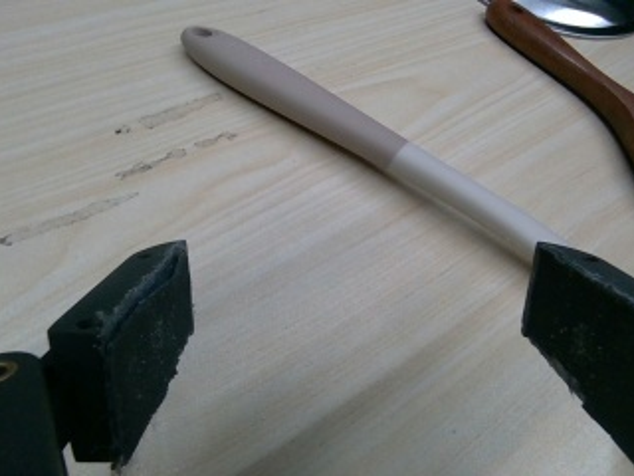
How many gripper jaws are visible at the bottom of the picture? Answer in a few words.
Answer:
Two gripper jaws
Say whether point (58, 58) sits closer to the lens than point (359, 20) does. True or false?
Answer:
true
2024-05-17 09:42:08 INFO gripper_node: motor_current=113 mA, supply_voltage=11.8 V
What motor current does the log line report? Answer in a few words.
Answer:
113 mA
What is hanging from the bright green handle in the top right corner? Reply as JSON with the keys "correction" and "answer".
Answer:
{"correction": "The handle in the top right corner is brown, not bright green.", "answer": "Nothing is seen hanging from it."}
What depth would a depth sensor at the camera report for the point at (347, 123)? I need it in centimeters. Number only.
Answer:
18.2
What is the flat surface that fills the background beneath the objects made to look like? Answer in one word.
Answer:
Wood
